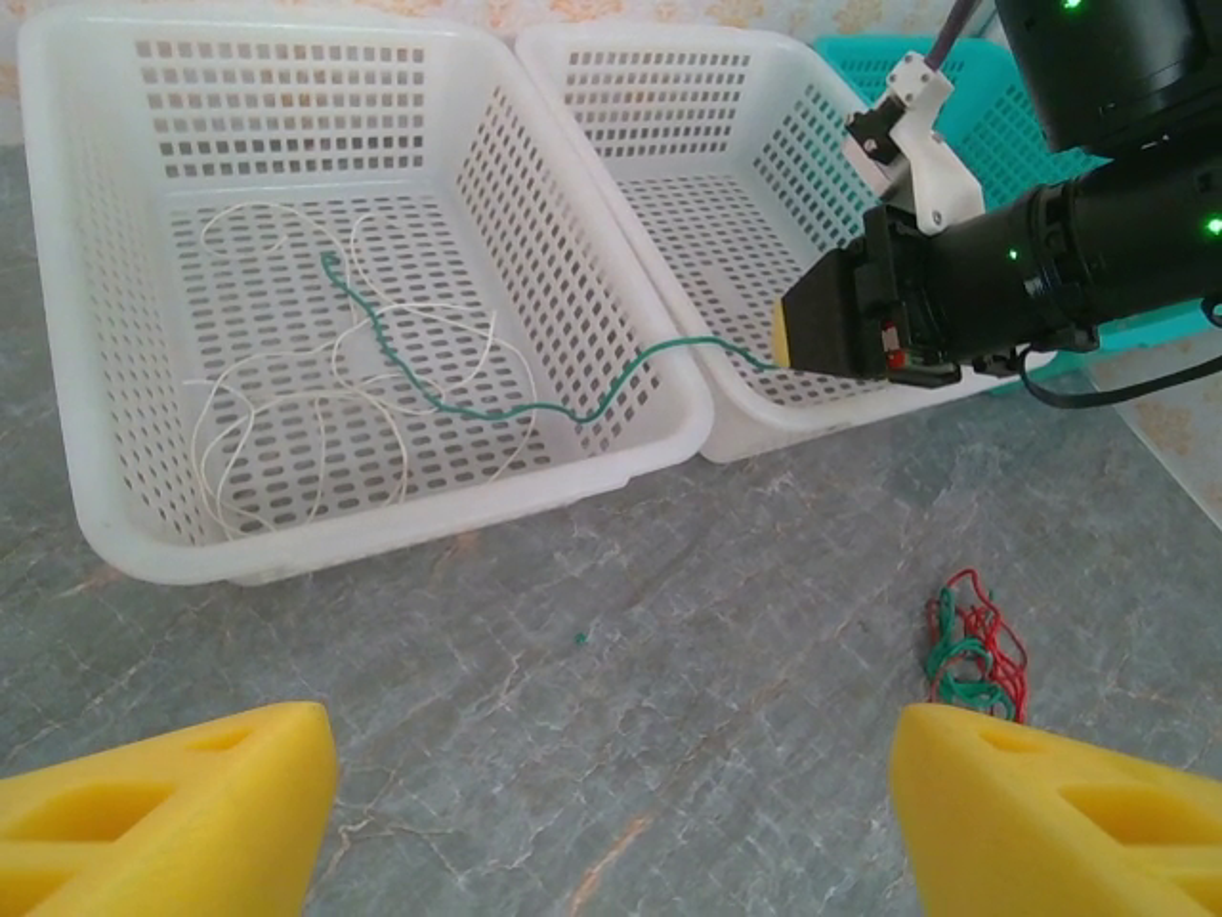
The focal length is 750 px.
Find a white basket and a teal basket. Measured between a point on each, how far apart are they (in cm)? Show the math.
White basket: at (167, 119), depth: about 44.1 cm
Teal basket: at (990, 125), depth: about 73.7 cm
Difference in the image plane: about 65.5 cm
Depth difference = 73.7 - 44.1 = 29.6 cm
Distance = sqrt(difference in the image plane^2 + depth difference^2) = sqrt(65.5^2 + 29.6^2) = 71.9 cm
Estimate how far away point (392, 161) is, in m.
0.521
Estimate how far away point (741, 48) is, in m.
0.589
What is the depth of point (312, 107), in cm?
47.4
